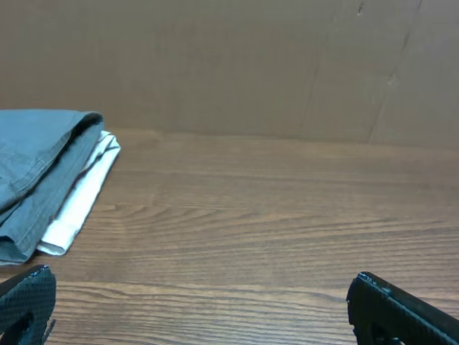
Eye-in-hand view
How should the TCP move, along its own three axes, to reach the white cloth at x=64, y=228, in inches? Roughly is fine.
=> Left by 6 inches, down by 5 inches and forward by 8 inches.
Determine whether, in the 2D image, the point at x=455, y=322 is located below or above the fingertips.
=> Below.
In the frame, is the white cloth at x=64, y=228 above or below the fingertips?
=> Above.
